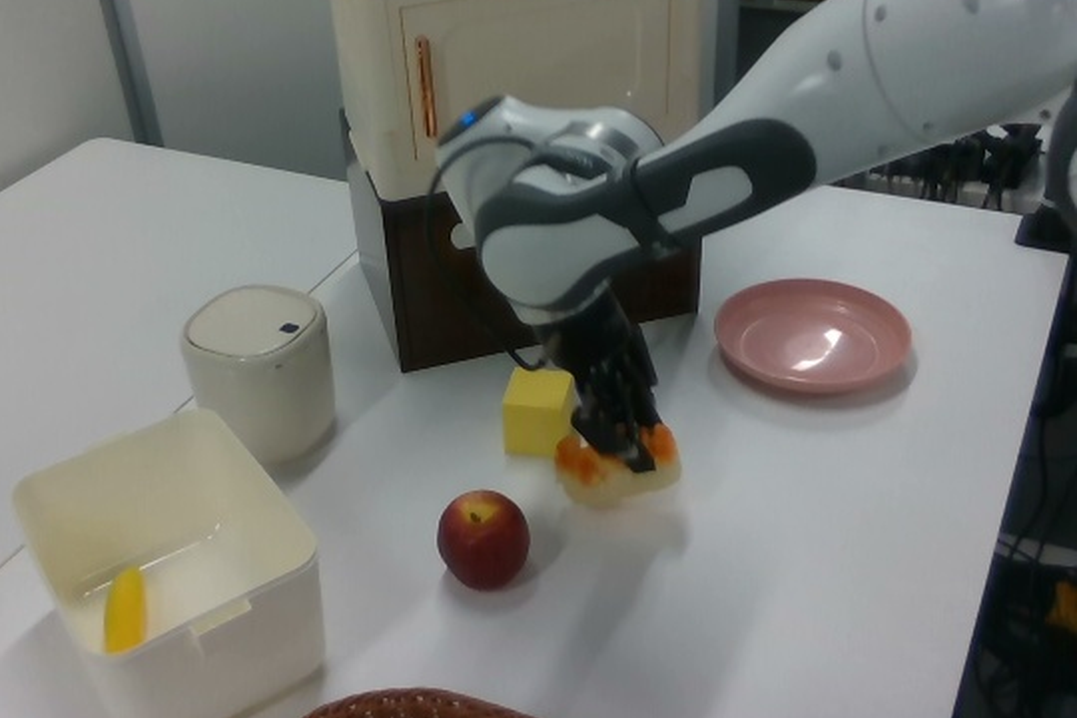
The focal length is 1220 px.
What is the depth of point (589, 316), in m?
0.994
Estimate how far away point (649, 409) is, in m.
1.089
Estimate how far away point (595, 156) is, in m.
0.870
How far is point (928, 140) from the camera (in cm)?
71.8
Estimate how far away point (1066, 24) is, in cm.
63.9
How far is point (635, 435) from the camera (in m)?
1.045
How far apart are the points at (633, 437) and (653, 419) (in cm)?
5.8
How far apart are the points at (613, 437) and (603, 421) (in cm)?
1.9
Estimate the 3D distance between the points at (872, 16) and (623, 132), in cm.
23.0
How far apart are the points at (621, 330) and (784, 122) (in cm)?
32.4
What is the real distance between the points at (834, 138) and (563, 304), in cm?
22.3
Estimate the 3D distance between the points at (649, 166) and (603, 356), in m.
0.270
